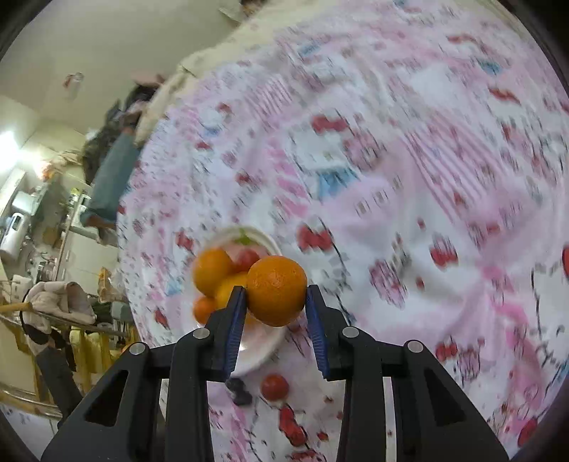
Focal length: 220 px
> Estimate the true distance between the point at x=242, y=86 and the point at x=245, y=205. Answer in mm. Answer in JSON.
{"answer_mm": 358}
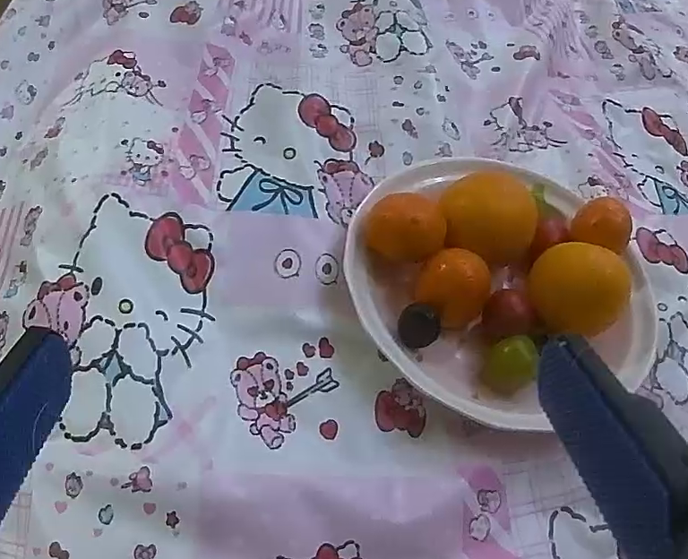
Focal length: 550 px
> Estimate the true distance between the point at x=466, y=313 and the point at x=592, y=472. Answer in mm. Answer in JSON.
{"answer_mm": 205}
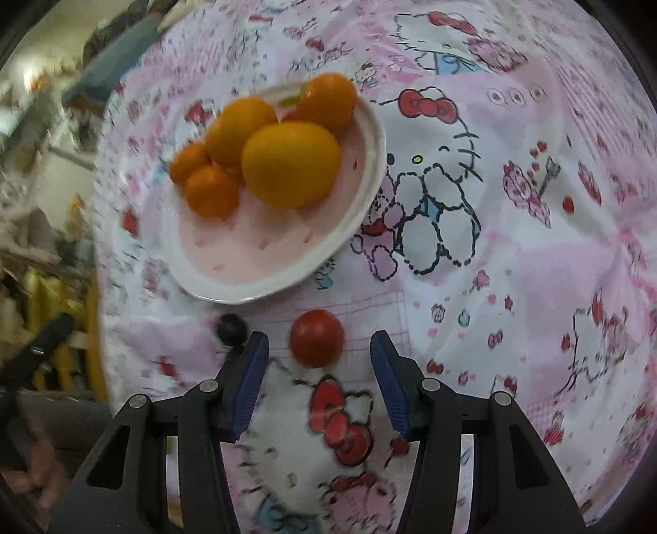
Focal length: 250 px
> Estimate the true distance between the point at x=437, y=361 and the point at x=412, y=350. Answer in mm. Answer in JSON.
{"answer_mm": 15}
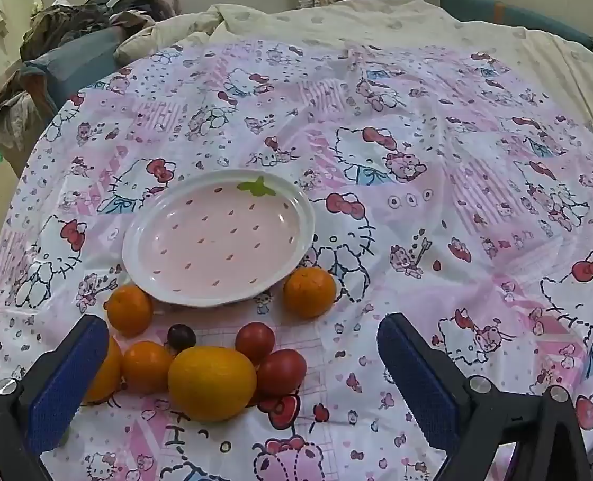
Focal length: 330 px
> Estimate the true distance between the point at x=144, y=316 and the point at x=404, y=412. Answer in mm. Answer in JSON.
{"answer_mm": 222}
